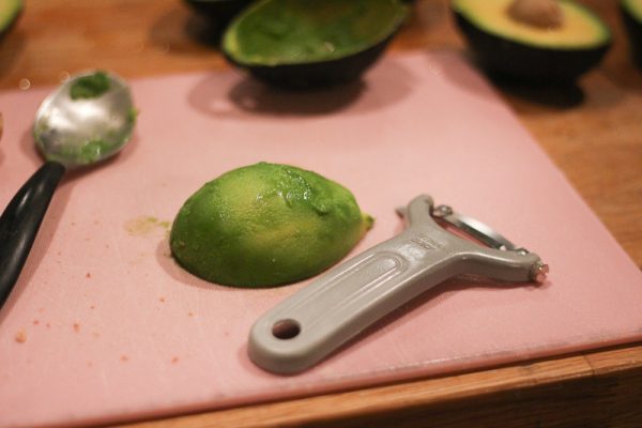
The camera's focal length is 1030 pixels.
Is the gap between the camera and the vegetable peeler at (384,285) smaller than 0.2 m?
no
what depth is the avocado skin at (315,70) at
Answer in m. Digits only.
0.54
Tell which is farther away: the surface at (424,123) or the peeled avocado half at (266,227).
surface at (424,123)
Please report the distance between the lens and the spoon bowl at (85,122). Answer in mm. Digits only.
522
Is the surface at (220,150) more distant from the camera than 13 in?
yes
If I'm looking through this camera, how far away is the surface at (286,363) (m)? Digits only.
0.39
